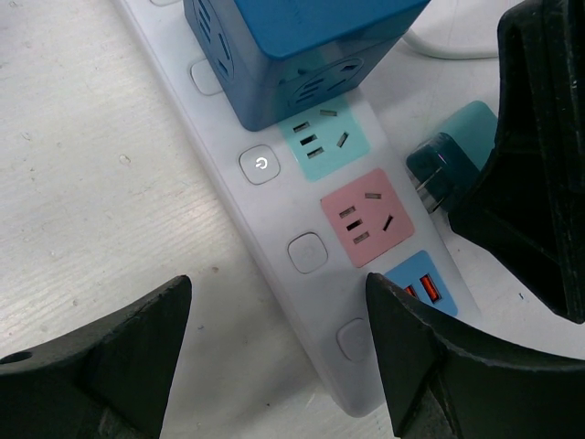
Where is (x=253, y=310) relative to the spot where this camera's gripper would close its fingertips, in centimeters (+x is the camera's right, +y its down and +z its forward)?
(-1.3, 1.7, 2.1)

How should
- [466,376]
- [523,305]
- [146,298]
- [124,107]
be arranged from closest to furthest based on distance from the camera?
1. [466,376]
2. [146,298]
3. [124,107]
4. [523,305]

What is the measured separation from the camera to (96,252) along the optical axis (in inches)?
6.16

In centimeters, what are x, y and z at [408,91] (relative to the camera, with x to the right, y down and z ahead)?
(6.2, -7.4, 19.9)

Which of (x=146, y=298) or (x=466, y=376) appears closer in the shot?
(x=466, y=376)

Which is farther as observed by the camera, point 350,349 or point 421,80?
point 421,80

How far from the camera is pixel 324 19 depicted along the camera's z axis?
9.4 centimetres

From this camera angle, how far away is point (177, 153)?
169mm

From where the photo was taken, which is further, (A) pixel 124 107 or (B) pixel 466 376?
(A) pixel 124 107

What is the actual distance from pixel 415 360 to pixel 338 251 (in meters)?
0.064

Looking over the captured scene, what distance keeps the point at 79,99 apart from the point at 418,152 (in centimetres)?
16.2

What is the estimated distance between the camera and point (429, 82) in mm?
203

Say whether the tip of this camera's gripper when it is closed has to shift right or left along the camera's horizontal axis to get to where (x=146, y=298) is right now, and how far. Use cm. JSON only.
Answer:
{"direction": "left", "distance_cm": 4.2}

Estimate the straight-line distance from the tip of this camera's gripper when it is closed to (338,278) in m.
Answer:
0.025

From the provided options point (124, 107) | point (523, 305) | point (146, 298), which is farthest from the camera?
point (523, 305)

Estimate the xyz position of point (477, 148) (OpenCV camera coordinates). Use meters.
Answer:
(0.087, -0.036, 0.172)

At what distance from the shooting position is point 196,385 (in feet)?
0.526

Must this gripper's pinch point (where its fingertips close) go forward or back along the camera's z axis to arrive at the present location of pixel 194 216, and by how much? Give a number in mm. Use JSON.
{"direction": "forward", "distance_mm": 19}

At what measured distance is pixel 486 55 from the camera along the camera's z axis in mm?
213

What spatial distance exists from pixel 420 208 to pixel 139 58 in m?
0.150

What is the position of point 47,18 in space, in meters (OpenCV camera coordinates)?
(-0.115, -0.093, 0.162)

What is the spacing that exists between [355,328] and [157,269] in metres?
0.092

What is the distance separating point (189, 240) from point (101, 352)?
3.56 inches

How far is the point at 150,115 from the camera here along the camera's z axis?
0.167m

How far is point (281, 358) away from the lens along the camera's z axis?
170 mm

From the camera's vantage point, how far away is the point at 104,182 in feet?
0.526

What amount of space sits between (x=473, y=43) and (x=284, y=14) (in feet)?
0.563
